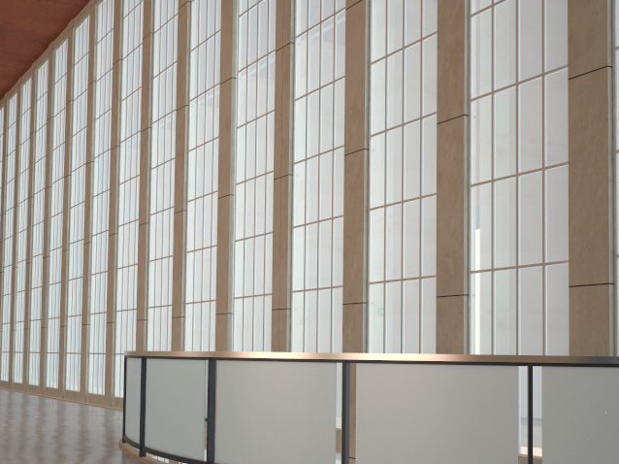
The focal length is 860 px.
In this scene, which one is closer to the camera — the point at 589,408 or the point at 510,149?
the point at 589,408

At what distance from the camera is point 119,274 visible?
33.3 meters

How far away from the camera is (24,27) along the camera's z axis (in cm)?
4181

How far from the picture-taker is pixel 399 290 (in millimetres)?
18513

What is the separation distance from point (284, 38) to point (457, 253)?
9274 millimetres

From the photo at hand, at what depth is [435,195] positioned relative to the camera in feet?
58.4

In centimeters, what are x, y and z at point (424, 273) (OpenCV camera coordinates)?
(237, 86, 1787)

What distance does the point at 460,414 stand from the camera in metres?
9.85

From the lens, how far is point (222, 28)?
26.7 metres

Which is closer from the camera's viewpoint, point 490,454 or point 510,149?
point 490,454

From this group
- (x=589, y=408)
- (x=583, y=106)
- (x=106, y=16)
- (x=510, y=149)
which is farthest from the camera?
(x=106, y=16)

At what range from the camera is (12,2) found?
1531 inches

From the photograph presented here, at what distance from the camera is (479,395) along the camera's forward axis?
32.2 ft

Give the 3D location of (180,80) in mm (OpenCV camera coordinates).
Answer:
(-4326, -5064, 29188)

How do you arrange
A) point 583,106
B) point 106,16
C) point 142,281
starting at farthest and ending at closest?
point 106,16
point 142,281
point 583,106

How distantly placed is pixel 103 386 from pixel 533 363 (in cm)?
2704

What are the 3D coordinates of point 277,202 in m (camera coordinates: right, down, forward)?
(-0.84, -0.77, 22.96)

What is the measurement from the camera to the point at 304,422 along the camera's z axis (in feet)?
35.2

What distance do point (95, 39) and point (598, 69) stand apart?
90.8ft

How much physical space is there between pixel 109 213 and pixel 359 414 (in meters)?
25.8

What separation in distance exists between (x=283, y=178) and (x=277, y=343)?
4.34 m

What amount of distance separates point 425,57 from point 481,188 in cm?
346

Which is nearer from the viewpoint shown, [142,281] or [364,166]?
[364,166]
